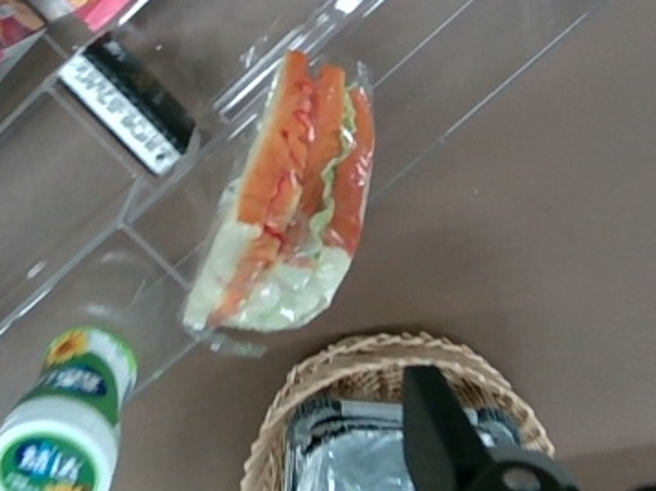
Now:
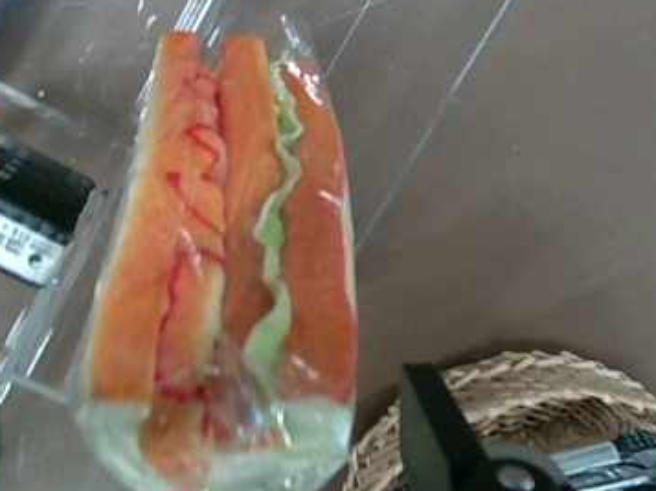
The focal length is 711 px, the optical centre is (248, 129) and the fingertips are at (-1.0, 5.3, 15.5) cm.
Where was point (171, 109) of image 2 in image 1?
[288, 97]
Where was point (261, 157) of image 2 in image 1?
[331, 138]
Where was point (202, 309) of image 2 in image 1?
[291, 200]
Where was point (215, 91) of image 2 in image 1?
[312, 93]
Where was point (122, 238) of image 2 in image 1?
[256, 154]
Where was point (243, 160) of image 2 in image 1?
[321, 137]
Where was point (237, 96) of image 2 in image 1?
[324, 101]
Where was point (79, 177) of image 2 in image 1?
[189, 115]
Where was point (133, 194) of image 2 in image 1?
[263, 135]
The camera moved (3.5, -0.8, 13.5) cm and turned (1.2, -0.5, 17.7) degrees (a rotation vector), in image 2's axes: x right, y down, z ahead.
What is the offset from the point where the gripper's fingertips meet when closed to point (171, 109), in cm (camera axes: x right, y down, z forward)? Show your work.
In image 1: (288, 97)
Lens distortion: small
Corrected for the turn = (288, 97) rotated by (-1.2, 0.5, -17.7) degrees = (285, 100)
Shift in x = 285 - 171 = 114 px
Pixels from centre = 285 - 248 = 37 px
Depth = (focal length * move right - pixels from centre * move ahead) / shift = (711 * 3.5 - 37 * 13.5) / 114 = (2488.5 - 499.5) / 114 = 1989 / 114 = 17.4 cm
Right of the camera = (x - centre x) * depth / focal length = (171 - 248) * 17.4 / 711 = -1.9 cm
Down from the camera = (y - centre y) * depth / focal length = (109 - 129) * 17.4 / 711 = -0.5 cm
Offset = (right, down, depth) - fingertips = (-1.9, -0.5, 17.4) - (-1.0, 5.3, 15.5) = (-0.9, -5.8, 1.9) cm
Would the fingertips close on that exact spot? no
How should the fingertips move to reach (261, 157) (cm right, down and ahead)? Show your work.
In image 1: (331, 138)
Lens distortion: small
Corrected for the turn = (331, 138) rotated by (-1.2, 0.5, -17.7) degrees = (338, 126)
Shift in x = 338 - 261 = 77 px
Pixels from centre = 338 - 248 = 90 px
Depth = (focal length * move right - pixels from centre * move ahead) / shift = (711 * 3.5 - 90 * 13.5) / 77 = (2488.5 - 1215) / 77 = 1273.5 / 77 = 16.5 cm
Right of the camera = (x - centre x) * depth / focal length = (261 - 248) * 16.5 / 711 = 0.3 cm
Down from the camera = (y - centre y) * depth / focal length = (157 - 129) * 16.5 / 711 = 0.6 cm
Offset = (right, down, depth) - fingertips = (0.3, 0.6, 16.5) - (-1.0, 5.3, 15.5) = (1.3, -4.7, 1.0) cm
Would the fingertips close on that exact spot? no
